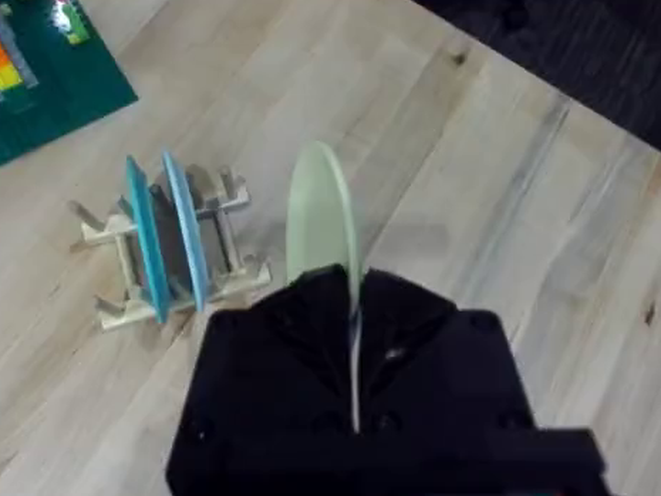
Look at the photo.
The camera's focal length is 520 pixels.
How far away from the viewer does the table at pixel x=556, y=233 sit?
That's 453 millimetres.
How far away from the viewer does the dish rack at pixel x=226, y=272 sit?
That's 417 millimetres.
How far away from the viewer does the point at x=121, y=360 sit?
That's 395 millimetres.
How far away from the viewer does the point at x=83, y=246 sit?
That's 412 millimetres.
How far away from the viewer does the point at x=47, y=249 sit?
That's 409 millimetres.
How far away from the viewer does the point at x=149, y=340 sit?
That's 400 millimetres.
